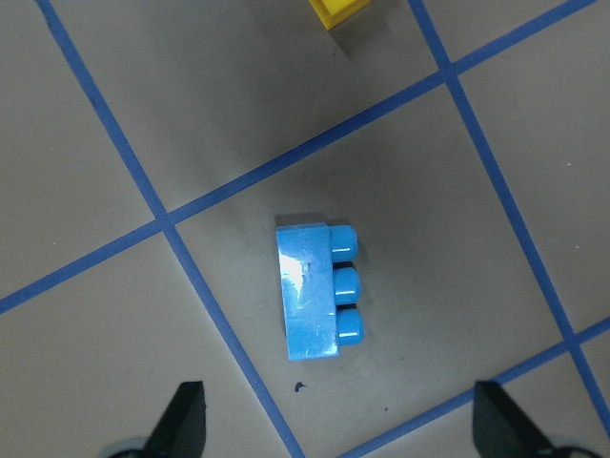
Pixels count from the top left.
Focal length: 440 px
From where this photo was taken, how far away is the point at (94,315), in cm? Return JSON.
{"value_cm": 33.6}
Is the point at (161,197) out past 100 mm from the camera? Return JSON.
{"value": true}
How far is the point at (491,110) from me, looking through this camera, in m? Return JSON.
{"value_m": 0.330}
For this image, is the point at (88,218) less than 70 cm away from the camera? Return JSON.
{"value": true}
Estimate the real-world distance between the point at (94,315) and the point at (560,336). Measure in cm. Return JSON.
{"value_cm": 36.9}
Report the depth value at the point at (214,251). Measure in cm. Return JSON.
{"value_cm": 33.5}
